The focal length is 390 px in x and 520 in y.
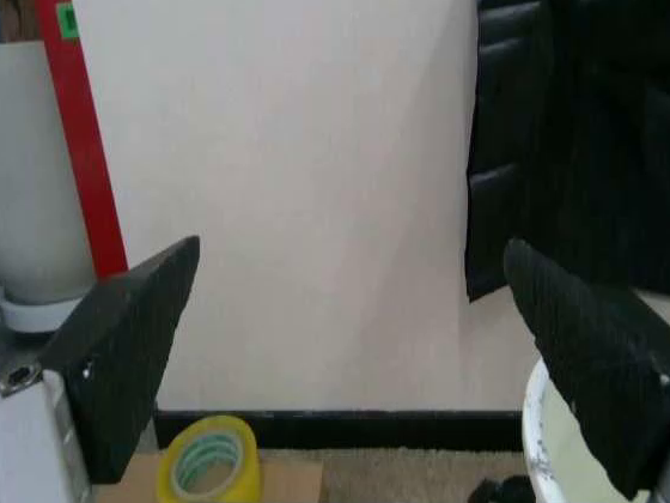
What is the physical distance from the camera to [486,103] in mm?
399

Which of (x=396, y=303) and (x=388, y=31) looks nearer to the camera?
(x=388, y=31)

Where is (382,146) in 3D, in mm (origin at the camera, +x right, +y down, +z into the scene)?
(57, -93, 465)

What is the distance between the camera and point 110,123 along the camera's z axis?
19.59 inches

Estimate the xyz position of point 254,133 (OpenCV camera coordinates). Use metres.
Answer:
(-0.100, -0.110, 0.479)

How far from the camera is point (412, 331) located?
52.3 cm

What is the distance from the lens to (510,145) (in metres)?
0.413

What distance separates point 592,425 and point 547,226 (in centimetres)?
39.8

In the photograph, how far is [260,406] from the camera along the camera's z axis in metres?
0.585

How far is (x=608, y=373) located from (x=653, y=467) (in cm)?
1.4

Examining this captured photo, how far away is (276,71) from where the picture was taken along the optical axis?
1.498 ft

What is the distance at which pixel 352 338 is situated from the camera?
536mm

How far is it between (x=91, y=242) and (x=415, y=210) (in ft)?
1.966

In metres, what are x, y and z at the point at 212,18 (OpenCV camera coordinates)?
(-0.144, -0.205, 0.450)

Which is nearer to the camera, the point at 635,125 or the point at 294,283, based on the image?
the point at 635,125

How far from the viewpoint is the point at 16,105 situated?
27.09 inches

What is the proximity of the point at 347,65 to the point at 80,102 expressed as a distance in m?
0.508

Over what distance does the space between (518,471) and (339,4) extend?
0.519 m

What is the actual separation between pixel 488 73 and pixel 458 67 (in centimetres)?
5.0

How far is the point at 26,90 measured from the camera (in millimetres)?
688

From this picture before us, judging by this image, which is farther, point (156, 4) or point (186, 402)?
point (186, 402)
